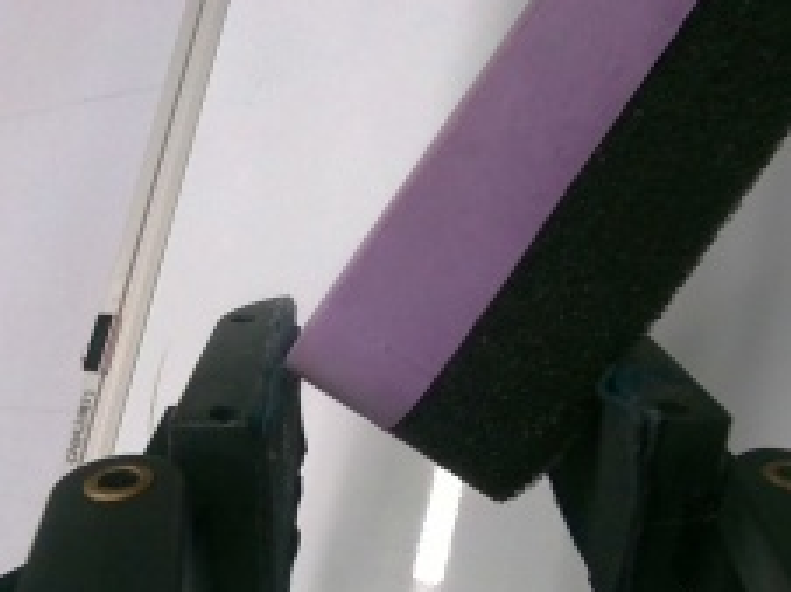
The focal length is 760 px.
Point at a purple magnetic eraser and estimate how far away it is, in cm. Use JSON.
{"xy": [565, 71], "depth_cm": 6.4}
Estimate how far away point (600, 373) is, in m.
0.072
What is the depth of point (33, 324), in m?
0.265
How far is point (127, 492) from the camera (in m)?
0.065
